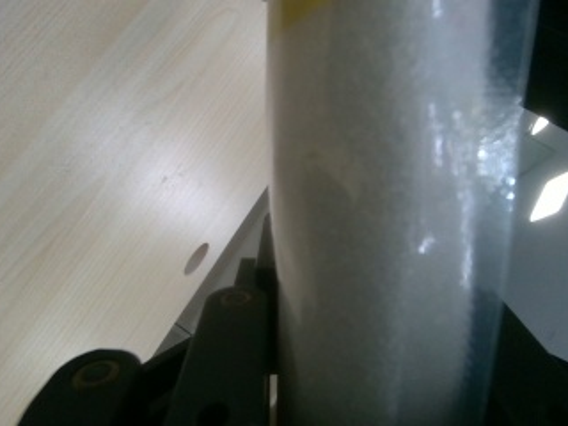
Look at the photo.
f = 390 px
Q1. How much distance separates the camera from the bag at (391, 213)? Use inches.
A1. The bag at (391, 213) sits about 2.2 inches away.

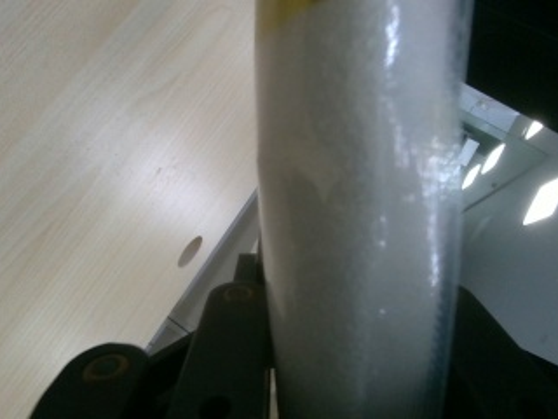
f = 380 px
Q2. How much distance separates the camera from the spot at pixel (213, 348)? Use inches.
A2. The spot at pixel (213, 348) sits about 2.5 inches away.

